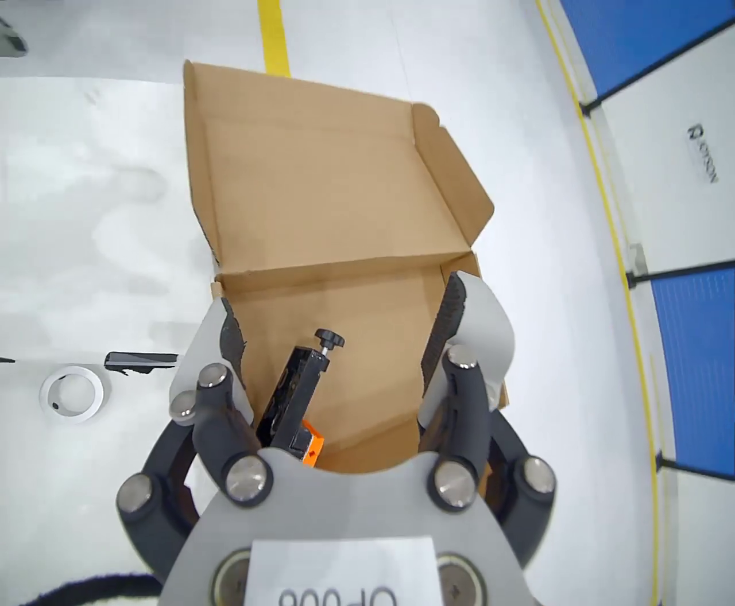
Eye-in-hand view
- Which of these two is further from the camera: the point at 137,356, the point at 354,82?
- Between the point at 137,356 and the point at 354,82, the greater distance from the camera belongs to the point at 354,82.
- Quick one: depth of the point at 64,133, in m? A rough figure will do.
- The camera sees the point at 64,133 at a depth of 0.25 m.
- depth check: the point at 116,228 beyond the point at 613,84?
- No.
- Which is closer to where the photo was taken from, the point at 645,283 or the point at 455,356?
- Weighing the point at 645,283 against the point at 455,356 for camera distance, the nearer is the point at 455,356.
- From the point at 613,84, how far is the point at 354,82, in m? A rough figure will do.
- From the point at 613,84 to the point at 354,82 it is 2.18 m.
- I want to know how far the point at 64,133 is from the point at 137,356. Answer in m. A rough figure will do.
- The real-world distance between the point at 64,133 and the point at 137,356 is approximately 0.26 m.
